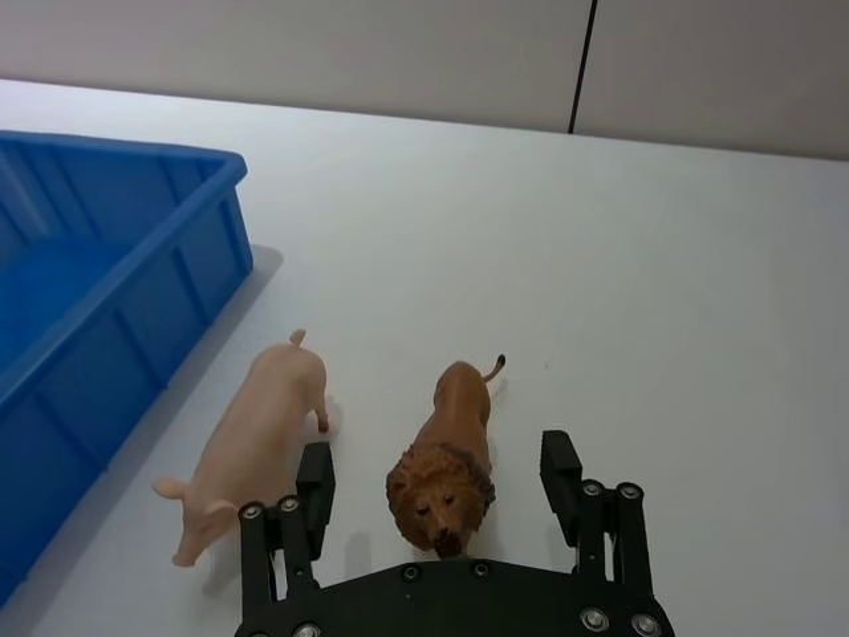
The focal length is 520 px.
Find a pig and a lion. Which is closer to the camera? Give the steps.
Pig: pixel (259, 445), depth ≈ 18.8 cm
Lion: pixel (450, 445), depth ≈ 16.5 cm
Compare the depths: 16.5 < 18.8
Answer: lion
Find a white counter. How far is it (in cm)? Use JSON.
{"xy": [662, 264], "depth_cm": 32.9}
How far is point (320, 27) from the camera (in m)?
0.470
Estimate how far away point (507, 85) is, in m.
0.461
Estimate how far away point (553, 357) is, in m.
0.275
